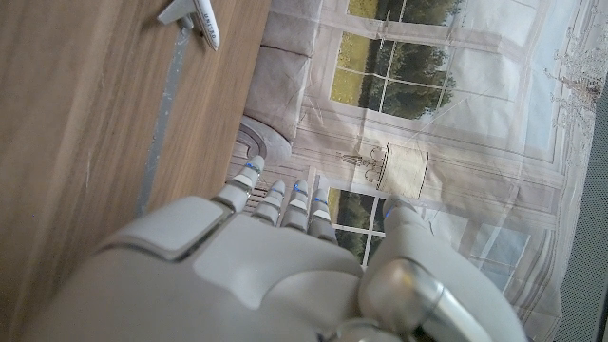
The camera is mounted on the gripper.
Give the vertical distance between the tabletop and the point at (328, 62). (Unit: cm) 16.3
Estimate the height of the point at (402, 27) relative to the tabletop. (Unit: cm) 30.8
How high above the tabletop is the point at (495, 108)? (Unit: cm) 55.0
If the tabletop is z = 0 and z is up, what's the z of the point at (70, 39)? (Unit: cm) 0.0
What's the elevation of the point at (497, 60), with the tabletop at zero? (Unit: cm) 52.0
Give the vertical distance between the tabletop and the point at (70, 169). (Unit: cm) 0.0
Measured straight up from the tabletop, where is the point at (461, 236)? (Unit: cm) 59.6
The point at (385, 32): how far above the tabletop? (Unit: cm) 27.5
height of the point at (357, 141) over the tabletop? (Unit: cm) 27.6
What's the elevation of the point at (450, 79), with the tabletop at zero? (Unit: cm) 43.9
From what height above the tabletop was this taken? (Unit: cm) 15.1
